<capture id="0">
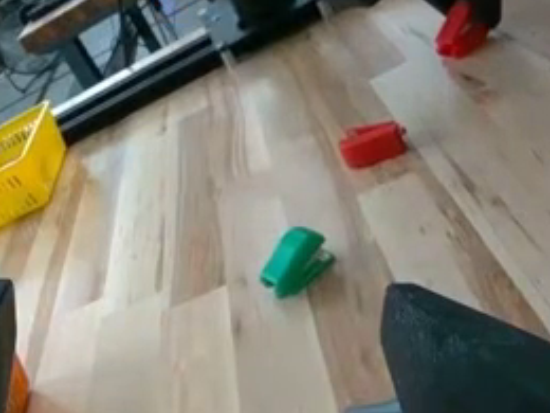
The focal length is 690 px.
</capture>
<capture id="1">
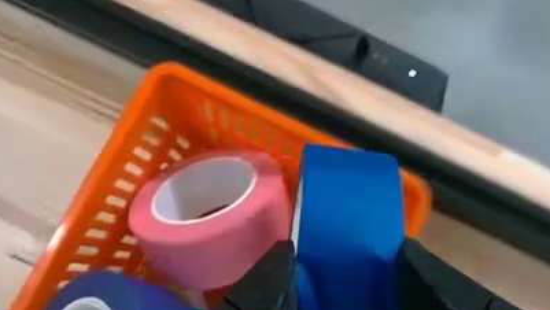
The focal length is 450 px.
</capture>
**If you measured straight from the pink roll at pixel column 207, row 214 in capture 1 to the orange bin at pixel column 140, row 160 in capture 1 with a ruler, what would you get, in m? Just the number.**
0.035

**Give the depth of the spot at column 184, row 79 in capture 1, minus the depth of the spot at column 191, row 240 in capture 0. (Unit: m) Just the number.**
-0.257

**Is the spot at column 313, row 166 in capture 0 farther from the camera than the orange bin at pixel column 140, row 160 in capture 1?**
yes

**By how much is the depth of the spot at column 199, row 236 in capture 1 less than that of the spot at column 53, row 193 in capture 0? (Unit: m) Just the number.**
0.451

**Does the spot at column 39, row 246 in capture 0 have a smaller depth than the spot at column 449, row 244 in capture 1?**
no

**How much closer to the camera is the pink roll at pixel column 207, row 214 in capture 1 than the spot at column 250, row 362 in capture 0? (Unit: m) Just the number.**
0.146

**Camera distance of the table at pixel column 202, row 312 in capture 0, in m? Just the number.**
0.360

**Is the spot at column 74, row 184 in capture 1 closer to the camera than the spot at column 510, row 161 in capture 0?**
yes

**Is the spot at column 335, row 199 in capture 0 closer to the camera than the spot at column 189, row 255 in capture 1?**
no

